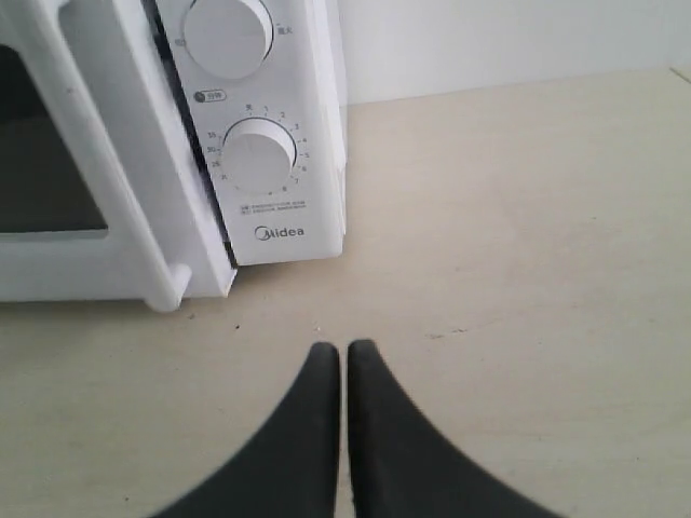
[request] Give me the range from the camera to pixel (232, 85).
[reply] about 31.5 centimetres
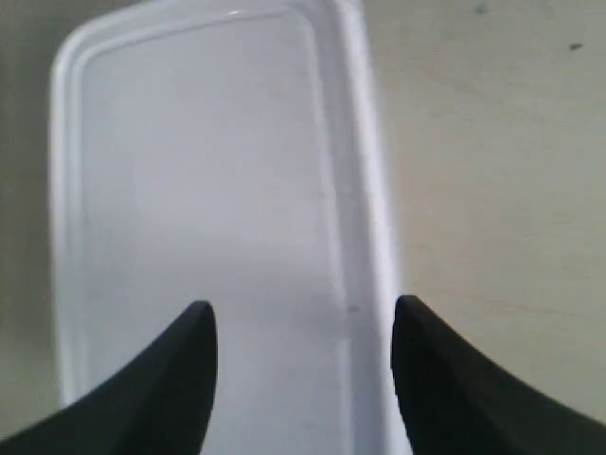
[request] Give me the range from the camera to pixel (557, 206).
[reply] about 18.4 centimetres
